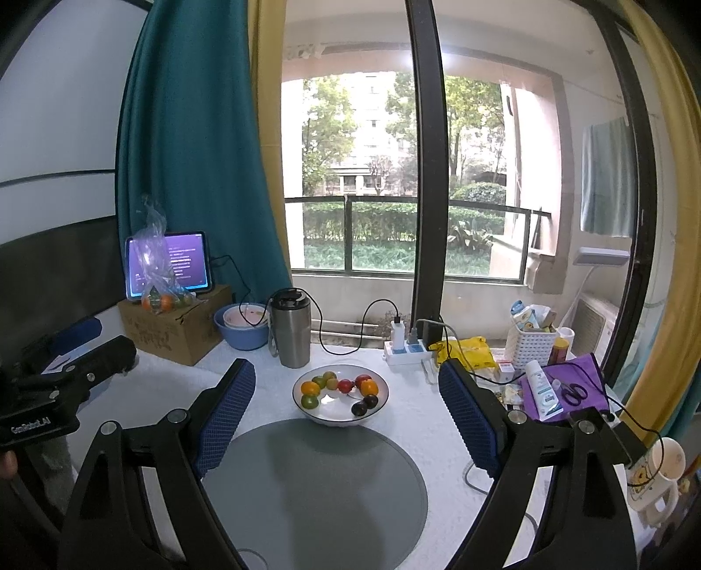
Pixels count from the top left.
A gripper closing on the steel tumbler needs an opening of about 95 millimetres.
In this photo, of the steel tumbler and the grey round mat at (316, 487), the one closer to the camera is the grey round mat.
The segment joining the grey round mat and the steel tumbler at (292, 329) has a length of 330 millimetres.
